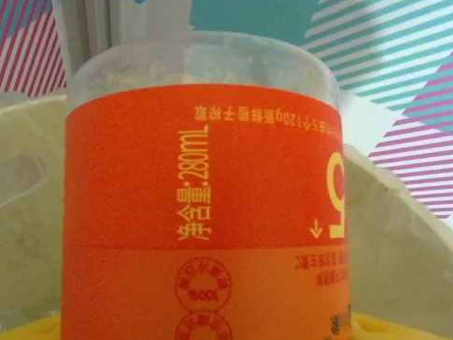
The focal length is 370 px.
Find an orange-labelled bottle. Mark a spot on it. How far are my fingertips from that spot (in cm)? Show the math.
Where the fingertips would meet: pixel (206, 329), depth ≈ 9.3 cm
Orange-labelled bottle: pixel (200, 245), depth ≈ 5.7 cm
Forward = object depth - fingertip depth = 5.7 - 9.3 = -3.6 cm
Right of the fingertips ≈ -0.1 cm
Down from the fingertips ≈ -2.7 cm
Total distance = sqrt(forward^2 + right^2 + down^2) = sqrt((-3.6)^2 + (-0.1)^2 + (-2.7)^2) = 4.5 cm
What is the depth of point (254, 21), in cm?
26.4
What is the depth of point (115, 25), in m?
0.311
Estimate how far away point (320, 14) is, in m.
0.241
